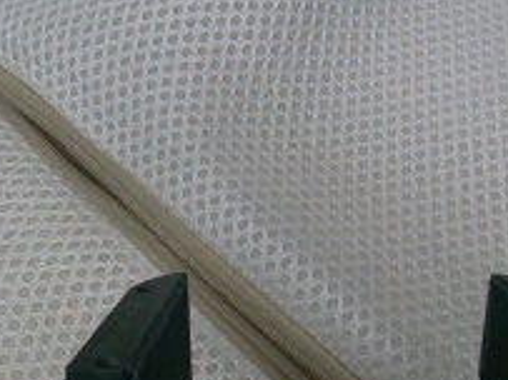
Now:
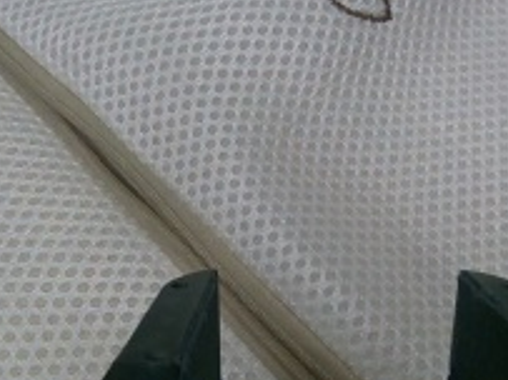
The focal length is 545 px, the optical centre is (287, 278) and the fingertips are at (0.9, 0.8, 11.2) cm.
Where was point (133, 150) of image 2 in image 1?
[88, 138]
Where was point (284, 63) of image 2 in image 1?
[232, 39]
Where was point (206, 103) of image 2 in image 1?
[156, 85]
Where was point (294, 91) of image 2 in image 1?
[244, 66]
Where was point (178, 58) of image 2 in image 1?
[126, 41]
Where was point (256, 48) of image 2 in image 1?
[203, 26]
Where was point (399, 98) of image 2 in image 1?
[354, 66]
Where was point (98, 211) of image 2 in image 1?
[58, 200]
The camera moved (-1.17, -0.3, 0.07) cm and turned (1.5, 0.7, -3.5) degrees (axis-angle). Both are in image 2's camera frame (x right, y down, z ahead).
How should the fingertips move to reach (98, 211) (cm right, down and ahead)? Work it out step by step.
Same point in image 1: (58, 200)
Lens distortion: small
With the camera's turn undone = (58, 200) rotated by (-1.5, -0.7, 3.5) degrees = (56, 200)
Shift in x = 56 − 98 = -42 px
Pixels from centre = 56 − 287 = -231 px
Depth = (focal length × move right − pixels from centre × move ahead) ÷ shift = (545 × (-1.17) − (-231) × 0.07) ÷ (-42) = (-637.65 − (-16.17)) ÷ (-42) = -621.48 ÷ (-42) = 14.8 cm
Right of the camera = (x − centre x) × depth ÷ focal length = (98 − 287) × 14.8 ÷ 545 = -5.1 cm
Down from the camera = (y − centre y) × depth ÷ focal length = (211 − 278) × 14.8 ÷ 545 = -1.8 cm
Offset = (right, down, depth) − fingertips = (-5.1, -1.8, 14.8) − (0.9, 0.8, 11.2) = (-6.0, -2.6, 3.6) cm
Would the fingertips close on that exact spot? no
